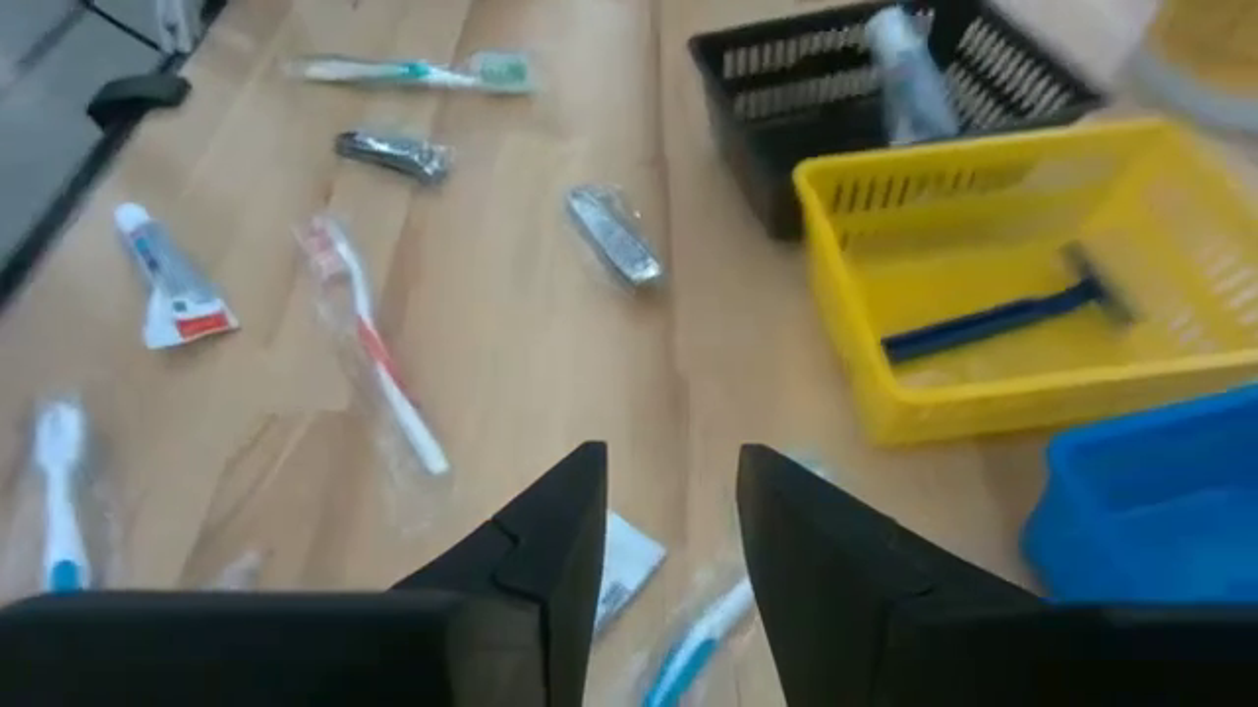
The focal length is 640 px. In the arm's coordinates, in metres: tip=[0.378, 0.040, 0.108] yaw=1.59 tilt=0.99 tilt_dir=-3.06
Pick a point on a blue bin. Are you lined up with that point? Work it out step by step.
Blue bin: at (1143, 527)
Going straight down, the gripper lands at: (691, 635)
Gap right in the picture: about 0.155 m
Gap up in the picture: about 0.032 m
Picture right, in the arm's axes = (cos(yaw), sin(yaw)) = (cos(1.59), sin(1.59)) = (-0.019, 1.000)
Picture up, in the arm's axes = (-sin(yaw), cos(yaw)) = (-1.000, -0.019)
Move = gap right * picture right + gap up * picture up = 0.155 * (-0.019, 1.000) + 0.032 * (-1.000, -0.019) = (-0.035, 0.154) m
Target = tip + move = (0.378, 0.040) + (-0.035, 0.154) = (0.343, 0.194) m
Distance to move = sqrt((-0.035)^2 + 0.154^2) = 0.158 m
Lined up (within 0.02 m)? 0.158 >= 0.02, so no
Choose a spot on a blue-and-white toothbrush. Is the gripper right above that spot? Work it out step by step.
Blue-and-white toothbrush: at (63, 419)
Going straight down, the gripper lands at: (691, 635)
Gap right in the picture: about -0.248 m
Gap up in the picture: about 0.079 m
Picture right, in the arm's axes = (cos(yaw), sin(yaw)) = (cos(1.59), sin(1.59)) = (-0.019, 1.000)
Picture up, in the arm's axes = (-sin(yaw), cos(yaw)) = (-1.000, -0.019)
Move = gap right * picture right + gap up * picture up = -0.248 * (-0.019, 1.000) + 0.079 * (-1.000, -0.019) = (-0.074, -0.250) m
Target = tip + move = (0.378, 0.040) + (-0.074, -0.250) = (0.304, -0.210) m
Distance to move = sqrt((-0.074)^2 + (-0.250)^2) = 0.261 m
Lined up (within 0.02 m)? 0.261 >= 0.02, so no
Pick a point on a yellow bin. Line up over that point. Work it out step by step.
Yellow bin: at (940, 222)
Going straight down, the gripper lands at: (691, 635)
Gap right in the picture: about 0.116 m
Gap up in the picture: about 0.162 m
Picture right, in the arm's axes = (cos(yaw), sin(yaw)) = (cos(1.59), sin(1.59)) = (-0.019, 1.000)
Picture up, in the arm's axes = (-sin(yaw), cos(yaw)) = (-1.000, -0.019)
Move = gap right * picture right + gap up * picture up = 0.116 * (-0.019, 1.000) + 0.162 * (-1.000, -0.019) = (-0.164, 0.113) m
Target = tip + move = (0.378, 0.040) + (-0.164, 0.113) = (0.214, 0.153) m
Distance to move = sqrt((-0.164)^2 + 0.113^2) = 0.199 m
Lined up before the move (within 0.02 m)? 0.199 >= 0.02, so no
